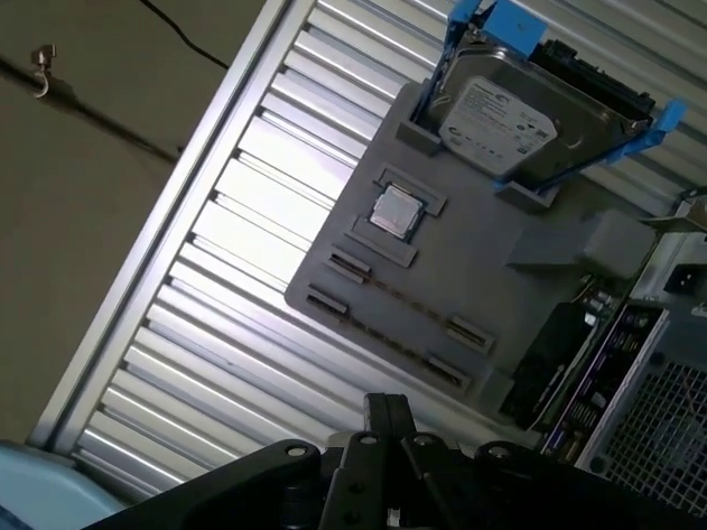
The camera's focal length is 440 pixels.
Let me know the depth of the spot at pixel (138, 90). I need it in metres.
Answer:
approx. 1.080 metres
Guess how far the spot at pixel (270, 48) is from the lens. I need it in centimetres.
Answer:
approx. 36.6 centimetres
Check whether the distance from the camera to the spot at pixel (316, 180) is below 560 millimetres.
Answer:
yes
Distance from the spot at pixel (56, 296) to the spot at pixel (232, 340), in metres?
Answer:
approx. 0.952 metres
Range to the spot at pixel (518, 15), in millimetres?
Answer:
approx. 206 millimetres
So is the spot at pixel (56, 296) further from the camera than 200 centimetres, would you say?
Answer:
no
